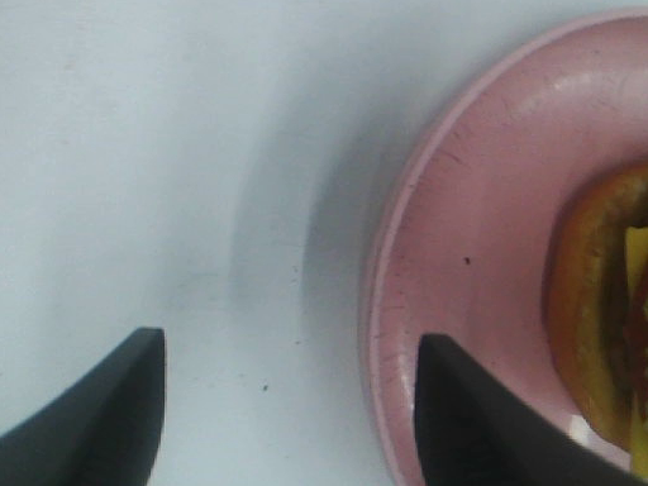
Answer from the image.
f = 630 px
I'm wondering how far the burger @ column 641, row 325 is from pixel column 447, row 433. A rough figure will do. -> 4 in
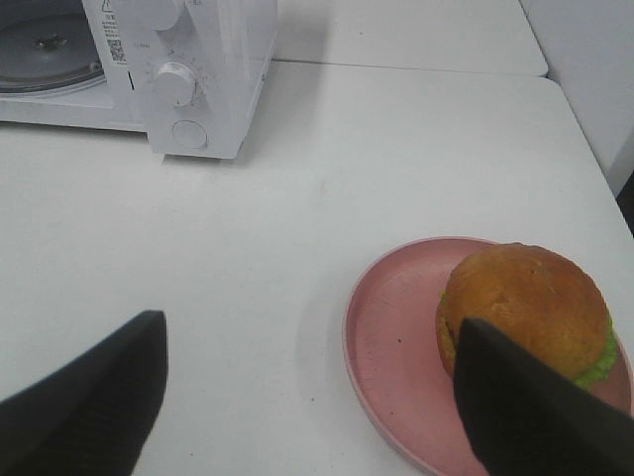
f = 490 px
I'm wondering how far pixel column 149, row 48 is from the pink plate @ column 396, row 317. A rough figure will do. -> 12 in
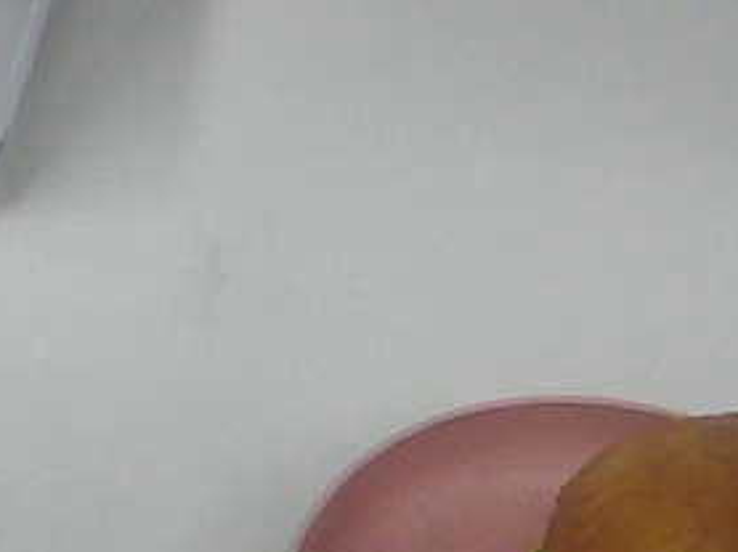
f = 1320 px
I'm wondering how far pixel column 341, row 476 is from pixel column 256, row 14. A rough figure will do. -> 12 in
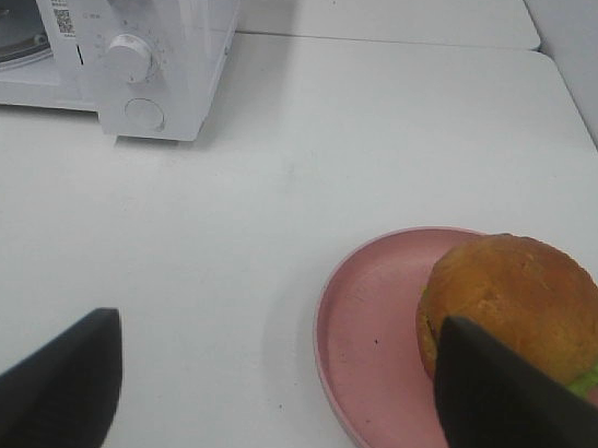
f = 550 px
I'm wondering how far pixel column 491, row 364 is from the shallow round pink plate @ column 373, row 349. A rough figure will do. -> 12 in
